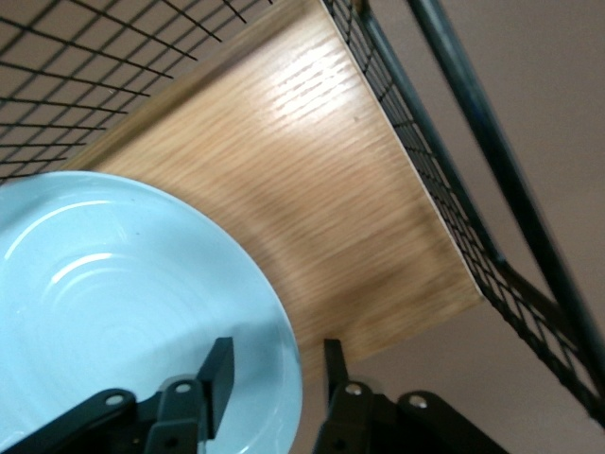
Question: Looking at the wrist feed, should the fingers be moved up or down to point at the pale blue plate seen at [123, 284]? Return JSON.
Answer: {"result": "up"}

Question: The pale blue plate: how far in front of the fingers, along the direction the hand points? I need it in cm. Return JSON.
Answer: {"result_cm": 1.0}

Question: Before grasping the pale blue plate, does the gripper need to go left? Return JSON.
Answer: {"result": true}

